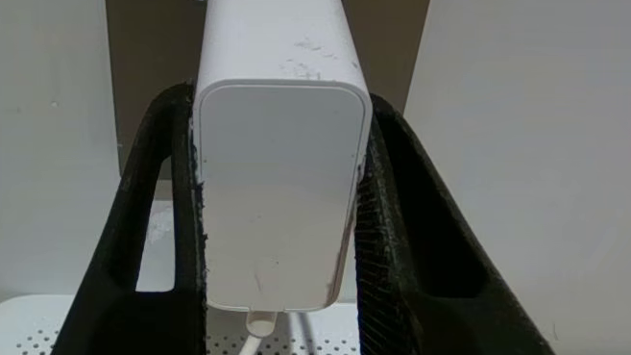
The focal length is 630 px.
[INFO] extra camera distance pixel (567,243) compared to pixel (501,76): 48 mm
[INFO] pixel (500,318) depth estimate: 83 mm
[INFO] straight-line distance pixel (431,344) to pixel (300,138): 43 mm
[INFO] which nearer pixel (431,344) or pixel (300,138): pixel (431,344)
